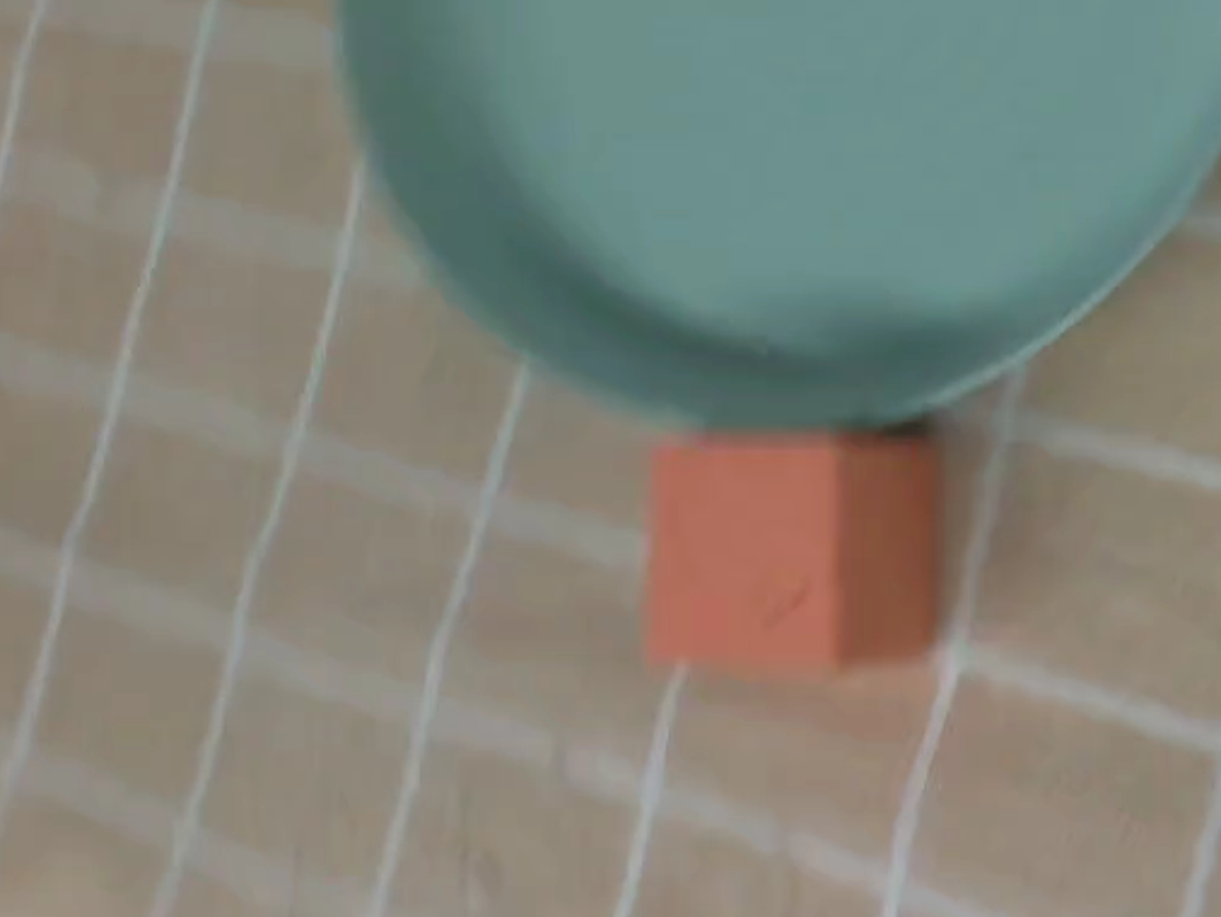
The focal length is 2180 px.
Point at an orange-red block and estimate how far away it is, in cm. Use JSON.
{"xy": [799, 520], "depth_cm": 33.4}
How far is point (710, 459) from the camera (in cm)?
34.2
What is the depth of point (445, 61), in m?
0.41
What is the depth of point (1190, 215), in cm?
34.9
